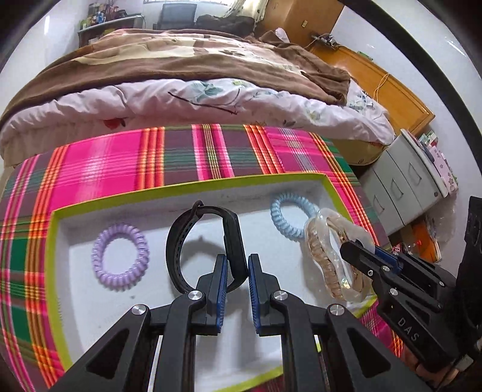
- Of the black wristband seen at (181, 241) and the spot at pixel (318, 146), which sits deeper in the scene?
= spot at pixel (318, 146)
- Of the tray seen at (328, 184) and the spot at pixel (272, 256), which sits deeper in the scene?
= tray seen at (328, 184)
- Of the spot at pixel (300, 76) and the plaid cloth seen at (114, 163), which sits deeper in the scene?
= spot at pixel (300, 76)
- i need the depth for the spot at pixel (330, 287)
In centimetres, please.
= 14.2
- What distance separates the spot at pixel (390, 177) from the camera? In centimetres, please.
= 72.1
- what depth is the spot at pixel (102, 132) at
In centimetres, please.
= 37.4
